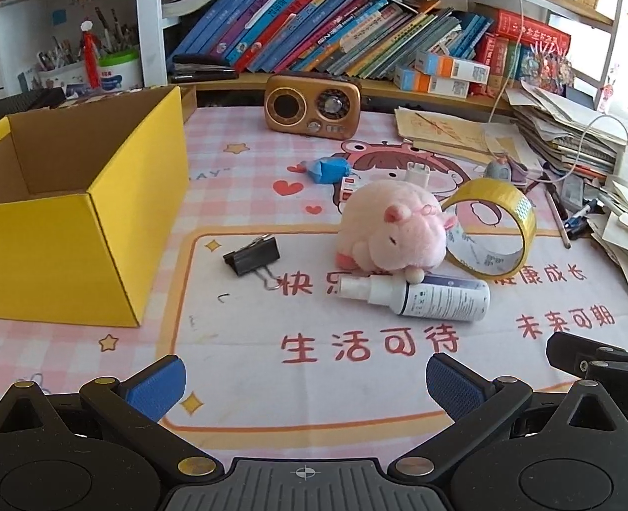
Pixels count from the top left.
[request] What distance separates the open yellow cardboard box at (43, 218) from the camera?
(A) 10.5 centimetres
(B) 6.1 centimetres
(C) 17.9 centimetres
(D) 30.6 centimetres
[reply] (C) 17.9 centimetres
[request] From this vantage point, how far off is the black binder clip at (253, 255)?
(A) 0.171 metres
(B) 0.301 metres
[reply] (B) 0.301 metres
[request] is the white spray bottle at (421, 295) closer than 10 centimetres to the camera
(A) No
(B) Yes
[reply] (A) No
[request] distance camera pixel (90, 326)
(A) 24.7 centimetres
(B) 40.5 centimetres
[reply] (A) 24.7 centimetres
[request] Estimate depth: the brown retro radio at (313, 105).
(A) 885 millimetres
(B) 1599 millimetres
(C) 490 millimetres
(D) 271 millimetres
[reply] (C) 490 millimetres
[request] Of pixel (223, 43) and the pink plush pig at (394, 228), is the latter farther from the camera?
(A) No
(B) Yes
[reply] (A) No
